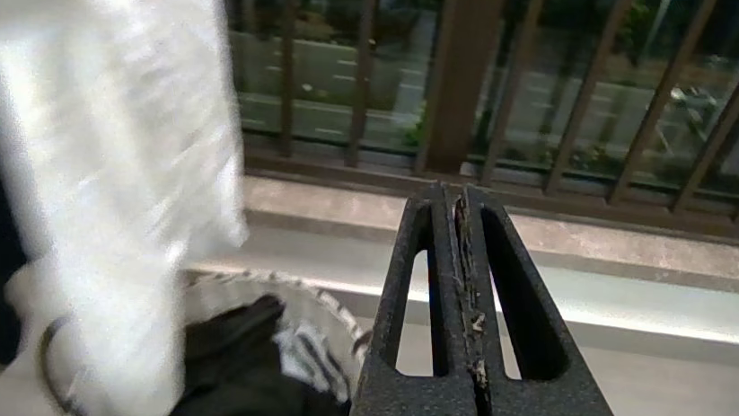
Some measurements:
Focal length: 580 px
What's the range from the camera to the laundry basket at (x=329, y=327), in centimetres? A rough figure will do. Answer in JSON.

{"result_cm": 84}

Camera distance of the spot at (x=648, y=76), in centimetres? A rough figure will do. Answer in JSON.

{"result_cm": 94}

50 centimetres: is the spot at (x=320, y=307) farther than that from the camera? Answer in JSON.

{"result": true}

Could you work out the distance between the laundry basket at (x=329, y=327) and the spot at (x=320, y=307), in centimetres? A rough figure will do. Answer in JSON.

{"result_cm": 3}

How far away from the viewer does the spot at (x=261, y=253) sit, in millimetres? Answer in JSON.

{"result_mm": 1160}

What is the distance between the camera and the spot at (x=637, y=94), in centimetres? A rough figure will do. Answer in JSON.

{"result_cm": 97}

